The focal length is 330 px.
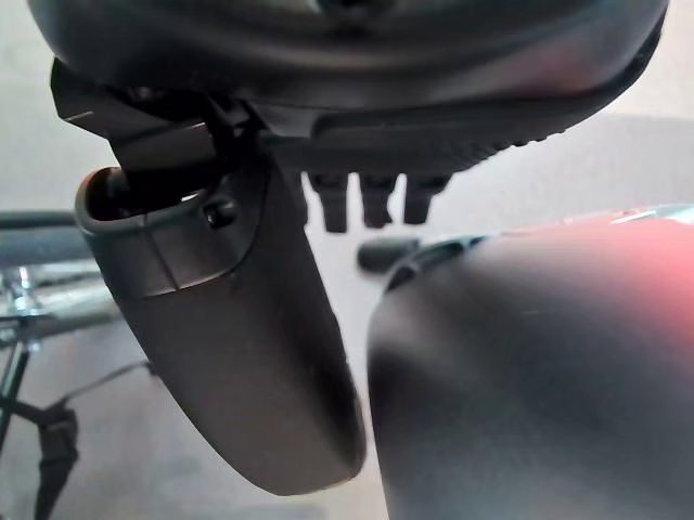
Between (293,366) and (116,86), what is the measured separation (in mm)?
56

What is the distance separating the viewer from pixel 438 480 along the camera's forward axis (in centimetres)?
7.5

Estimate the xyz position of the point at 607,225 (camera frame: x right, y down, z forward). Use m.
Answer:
(0.068, -0.012, 0.084)

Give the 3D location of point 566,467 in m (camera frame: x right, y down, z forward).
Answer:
(0.043, 0.038, 0.063)

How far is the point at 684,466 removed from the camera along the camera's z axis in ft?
0.202

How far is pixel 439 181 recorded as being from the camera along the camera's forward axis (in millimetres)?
116

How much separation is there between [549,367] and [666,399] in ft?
0.065

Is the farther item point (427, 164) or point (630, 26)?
point (427, 164)

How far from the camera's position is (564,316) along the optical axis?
78 millimetres

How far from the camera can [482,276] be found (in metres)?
0.088

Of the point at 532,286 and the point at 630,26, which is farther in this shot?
the point at 532,286

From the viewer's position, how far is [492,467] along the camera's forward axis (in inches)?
2.61

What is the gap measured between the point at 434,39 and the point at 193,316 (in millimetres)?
57

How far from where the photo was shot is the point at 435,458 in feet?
0.248

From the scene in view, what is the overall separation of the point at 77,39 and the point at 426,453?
0.096 metres

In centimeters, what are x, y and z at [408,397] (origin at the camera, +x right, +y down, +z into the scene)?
(1.6, 3.2, 8.4)

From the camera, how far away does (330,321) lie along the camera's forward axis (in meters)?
0.078

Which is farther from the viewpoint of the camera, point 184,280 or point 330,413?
point 330,413

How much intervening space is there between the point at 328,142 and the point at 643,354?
7.8 cm

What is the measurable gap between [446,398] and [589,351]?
3.4cm

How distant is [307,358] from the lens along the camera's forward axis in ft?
0.231
